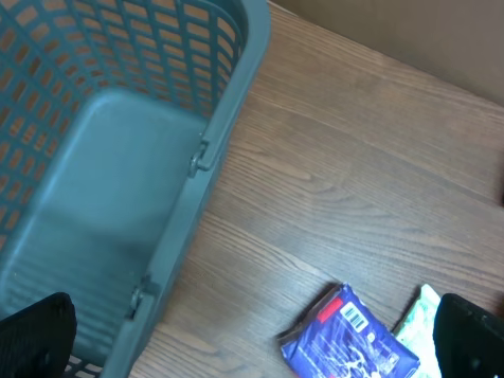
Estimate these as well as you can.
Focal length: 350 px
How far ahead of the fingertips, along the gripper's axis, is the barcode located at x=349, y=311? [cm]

24.6 centimeters.

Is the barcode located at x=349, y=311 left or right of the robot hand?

Right.

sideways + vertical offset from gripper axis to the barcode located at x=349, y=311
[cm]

Right by 12.5 centimeters, down by 24.7 centimeters.

